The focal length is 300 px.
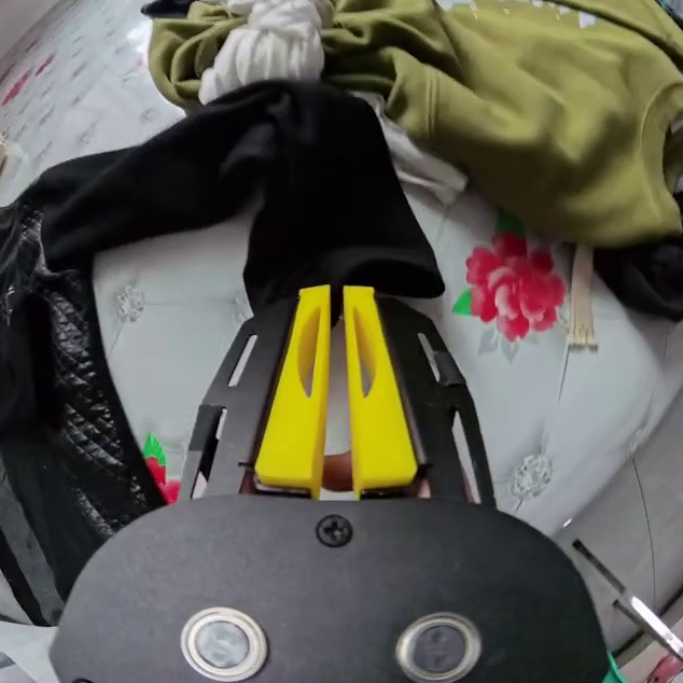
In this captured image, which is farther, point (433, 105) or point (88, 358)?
point (88, 358)

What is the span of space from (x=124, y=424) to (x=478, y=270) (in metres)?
0.375

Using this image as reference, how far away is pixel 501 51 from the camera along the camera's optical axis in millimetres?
184

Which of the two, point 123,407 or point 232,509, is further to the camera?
point 123,407

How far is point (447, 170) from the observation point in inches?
8.77

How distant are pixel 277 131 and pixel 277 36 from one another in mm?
114

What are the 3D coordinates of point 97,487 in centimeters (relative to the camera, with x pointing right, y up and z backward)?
(-25.9, -17.1, -24.5)

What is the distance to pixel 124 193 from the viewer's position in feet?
0.735

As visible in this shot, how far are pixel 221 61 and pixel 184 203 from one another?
14.7cm

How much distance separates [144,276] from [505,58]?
0.432 metres

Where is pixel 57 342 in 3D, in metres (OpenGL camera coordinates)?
(-0.324, -0.015, -0.253)

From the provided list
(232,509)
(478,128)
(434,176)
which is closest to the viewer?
(232,509)

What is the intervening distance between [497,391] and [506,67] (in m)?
0.296

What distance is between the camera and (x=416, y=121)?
0.197 m

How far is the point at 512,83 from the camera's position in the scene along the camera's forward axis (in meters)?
0.176

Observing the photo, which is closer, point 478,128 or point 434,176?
point 478,128

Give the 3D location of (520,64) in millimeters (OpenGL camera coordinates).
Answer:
(183, 257, -180)

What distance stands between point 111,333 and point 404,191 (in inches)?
13.32

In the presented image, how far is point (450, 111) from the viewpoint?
0.584 ft

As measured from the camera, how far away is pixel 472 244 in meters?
0.251

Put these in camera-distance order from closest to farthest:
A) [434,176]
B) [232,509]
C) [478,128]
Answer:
[232,509]
[478,128]
[434,176]

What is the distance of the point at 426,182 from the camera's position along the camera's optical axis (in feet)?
0.789

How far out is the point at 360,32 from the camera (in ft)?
0.595
